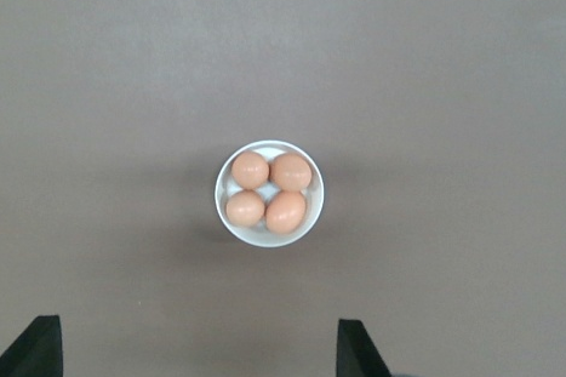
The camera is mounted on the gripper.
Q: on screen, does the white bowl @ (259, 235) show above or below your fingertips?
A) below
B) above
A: B
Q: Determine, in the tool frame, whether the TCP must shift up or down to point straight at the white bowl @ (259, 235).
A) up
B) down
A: B
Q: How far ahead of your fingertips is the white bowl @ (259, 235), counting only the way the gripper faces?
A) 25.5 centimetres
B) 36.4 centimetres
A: B
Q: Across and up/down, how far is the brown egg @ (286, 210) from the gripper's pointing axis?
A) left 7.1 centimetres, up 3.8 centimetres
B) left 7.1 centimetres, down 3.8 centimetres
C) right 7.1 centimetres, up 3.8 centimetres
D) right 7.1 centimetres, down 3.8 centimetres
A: D
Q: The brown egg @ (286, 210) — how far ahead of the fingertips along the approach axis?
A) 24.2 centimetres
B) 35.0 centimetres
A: B
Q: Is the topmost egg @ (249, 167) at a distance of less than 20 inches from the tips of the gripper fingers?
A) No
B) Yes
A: B
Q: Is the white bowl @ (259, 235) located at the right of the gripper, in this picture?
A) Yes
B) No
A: A
